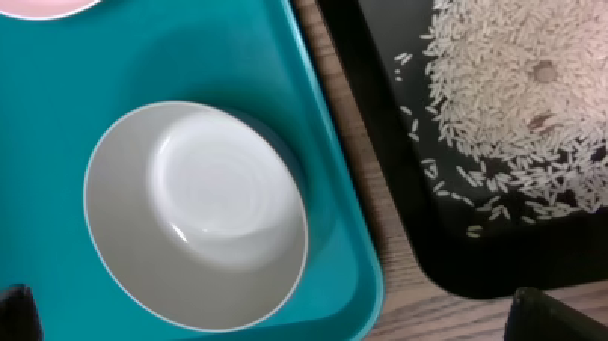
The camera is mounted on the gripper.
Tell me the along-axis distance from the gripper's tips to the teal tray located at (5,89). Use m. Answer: 0.23 m
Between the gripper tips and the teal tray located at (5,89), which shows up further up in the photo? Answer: the teal tray located at (5,89)
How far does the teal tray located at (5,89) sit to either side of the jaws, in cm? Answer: left by 17 cm
